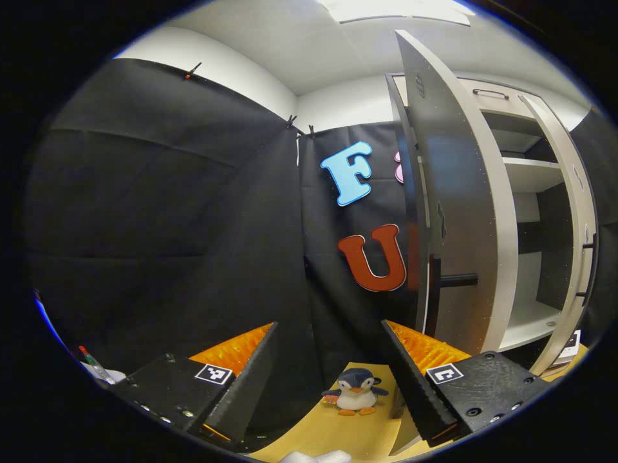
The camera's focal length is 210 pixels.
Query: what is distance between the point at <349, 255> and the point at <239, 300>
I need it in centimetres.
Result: 56.0 centimetres
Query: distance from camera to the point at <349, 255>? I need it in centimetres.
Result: 97.4 centimetres
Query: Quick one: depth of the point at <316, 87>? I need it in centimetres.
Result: 155.1 centimetres
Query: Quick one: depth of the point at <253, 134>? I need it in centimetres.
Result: 75.4 centimetres
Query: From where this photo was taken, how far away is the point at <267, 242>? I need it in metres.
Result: 0.822 metres
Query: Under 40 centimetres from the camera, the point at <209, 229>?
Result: no
